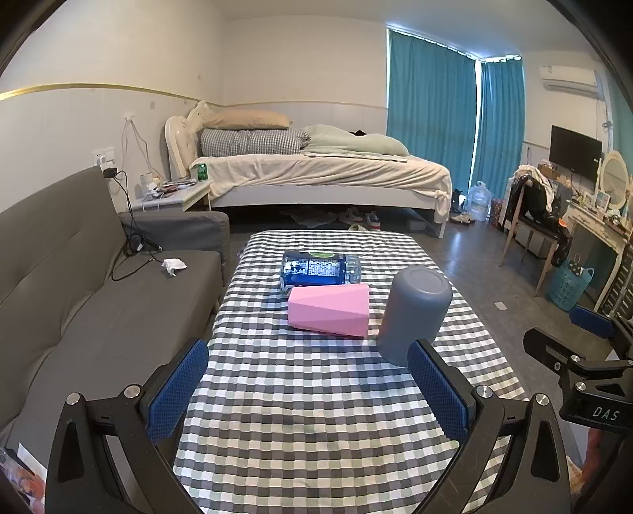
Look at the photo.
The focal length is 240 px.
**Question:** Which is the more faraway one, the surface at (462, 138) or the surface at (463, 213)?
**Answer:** The surface at (462, 138).

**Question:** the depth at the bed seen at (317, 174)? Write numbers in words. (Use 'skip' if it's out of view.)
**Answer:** One hundred fifty-eight centimetres.

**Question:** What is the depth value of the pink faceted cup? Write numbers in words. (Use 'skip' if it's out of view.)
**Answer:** Twenty-seven centimetres.

